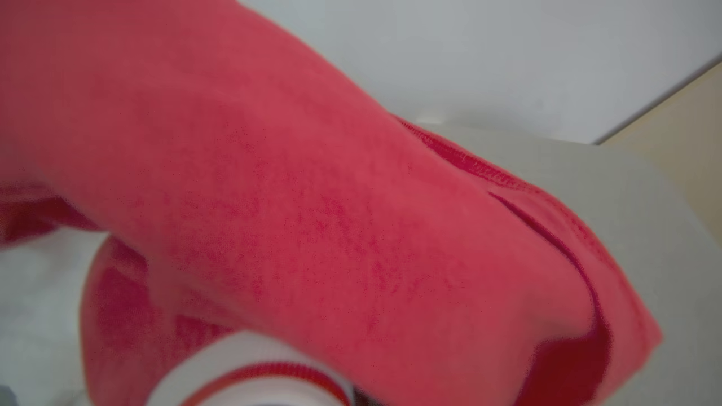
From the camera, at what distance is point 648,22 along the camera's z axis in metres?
0.381

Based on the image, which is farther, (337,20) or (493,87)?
(493,87)

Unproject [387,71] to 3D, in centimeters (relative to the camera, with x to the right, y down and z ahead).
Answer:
(4.4, -24.1, 43.0)

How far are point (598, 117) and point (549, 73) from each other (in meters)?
0.194

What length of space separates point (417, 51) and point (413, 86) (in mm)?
60

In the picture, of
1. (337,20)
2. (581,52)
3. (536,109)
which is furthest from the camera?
(536,109)

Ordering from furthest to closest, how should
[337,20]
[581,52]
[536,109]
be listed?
[536,109]
[581,52]
[337,20]

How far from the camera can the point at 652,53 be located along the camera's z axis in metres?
0.423

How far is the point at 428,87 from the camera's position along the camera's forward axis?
46.7 centimetres

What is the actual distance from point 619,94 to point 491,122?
241 millimetres

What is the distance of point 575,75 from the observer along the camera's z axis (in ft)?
1.503

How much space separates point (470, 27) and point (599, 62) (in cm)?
25.1

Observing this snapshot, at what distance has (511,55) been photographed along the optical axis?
42.8 cm

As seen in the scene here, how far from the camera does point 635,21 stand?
1.244ft

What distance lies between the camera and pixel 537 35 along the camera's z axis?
0.401 meters

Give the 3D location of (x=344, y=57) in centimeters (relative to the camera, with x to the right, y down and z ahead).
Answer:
(-2.2, -24.3, 39.5)

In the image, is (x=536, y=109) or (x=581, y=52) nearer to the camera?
(x=581, y=52)

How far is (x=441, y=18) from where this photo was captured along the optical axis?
1.211 ft

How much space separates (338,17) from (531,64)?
32.6 cm

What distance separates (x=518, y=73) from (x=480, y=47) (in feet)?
0.314

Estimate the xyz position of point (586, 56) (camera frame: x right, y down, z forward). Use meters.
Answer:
(0.374, -0.277, 0.428)

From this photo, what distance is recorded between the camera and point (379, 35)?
1.237 feet

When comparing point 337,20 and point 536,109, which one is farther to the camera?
point 536,109
